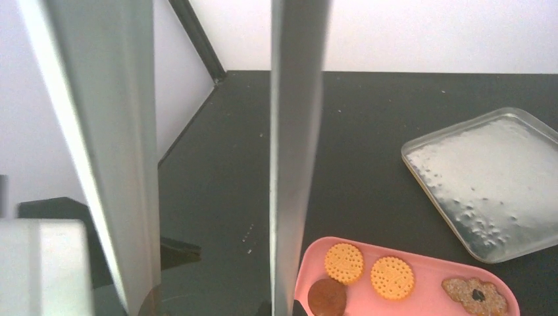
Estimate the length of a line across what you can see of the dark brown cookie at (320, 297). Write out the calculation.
True span ≈ 4.4 cm
Opposite edges: (307, 297), (346, 297)
Apparent span = 346 - 307 = 39 px
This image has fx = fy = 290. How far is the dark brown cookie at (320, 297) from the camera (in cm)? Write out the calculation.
Depth = focal length · true span / apparent span = 290 · 4.4 / 39 = 32.7 cm
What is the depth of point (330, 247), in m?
0.367
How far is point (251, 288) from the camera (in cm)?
37.1
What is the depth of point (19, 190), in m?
0.450
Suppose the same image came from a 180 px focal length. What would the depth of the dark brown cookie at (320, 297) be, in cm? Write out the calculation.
Depth = focal length · true span / apparent span = 180 · 4.4 / 39 = 20.3 cm
